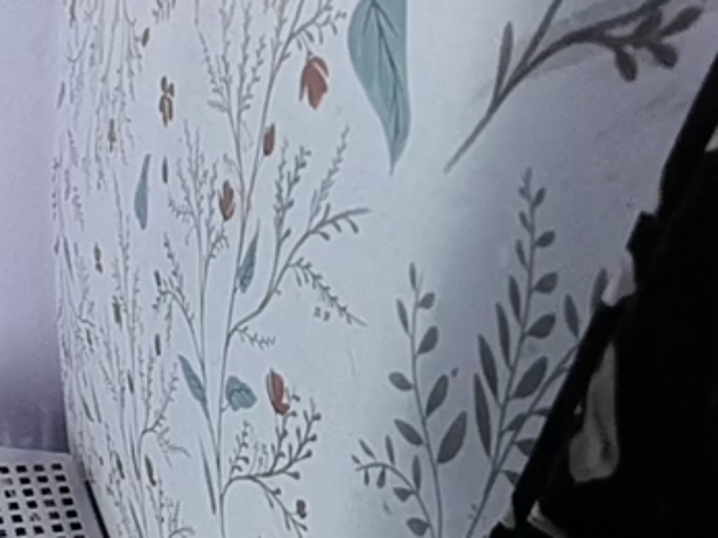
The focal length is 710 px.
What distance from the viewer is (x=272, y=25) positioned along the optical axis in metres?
0.16

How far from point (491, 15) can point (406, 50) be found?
21mm

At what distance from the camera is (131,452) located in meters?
0.34

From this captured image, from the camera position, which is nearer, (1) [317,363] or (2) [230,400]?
(1) [317,363]

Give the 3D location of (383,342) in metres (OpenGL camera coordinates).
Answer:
(0.005, -0.014, -0.132)

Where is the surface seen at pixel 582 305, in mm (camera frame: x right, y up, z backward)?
(30, -5, -91)

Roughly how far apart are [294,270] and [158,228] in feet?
0.34

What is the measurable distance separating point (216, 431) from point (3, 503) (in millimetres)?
307

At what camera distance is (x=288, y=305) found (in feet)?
0.54

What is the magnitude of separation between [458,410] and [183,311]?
0.14 m

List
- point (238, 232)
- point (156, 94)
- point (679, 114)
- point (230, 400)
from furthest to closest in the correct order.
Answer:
point (156, 94) > point (230, 400) > point (238, 232) > point (679, 114)

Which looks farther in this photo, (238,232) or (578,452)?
(238,232)

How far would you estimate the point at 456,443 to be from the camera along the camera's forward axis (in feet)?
0.39

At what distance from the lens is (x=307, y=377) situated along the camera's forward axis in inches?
6.35

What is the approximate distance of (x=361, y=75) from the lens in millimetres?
129

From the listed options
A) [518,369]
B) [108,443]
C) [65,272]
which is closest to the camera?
[518,369]

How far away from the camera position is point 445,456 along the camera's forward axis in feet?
0.40

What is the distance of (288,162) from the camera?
0.515 feet

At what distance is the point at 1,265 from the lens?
482mm

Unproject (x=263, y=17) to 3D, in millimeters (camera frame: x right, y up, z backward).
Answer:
(-24, 60, -162)

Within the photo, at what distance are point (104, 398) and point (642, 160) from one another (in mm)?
359

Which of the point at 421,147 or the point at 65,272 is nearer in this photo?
the point at 421,147

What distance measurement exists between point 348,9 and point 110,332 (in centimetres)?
25.1
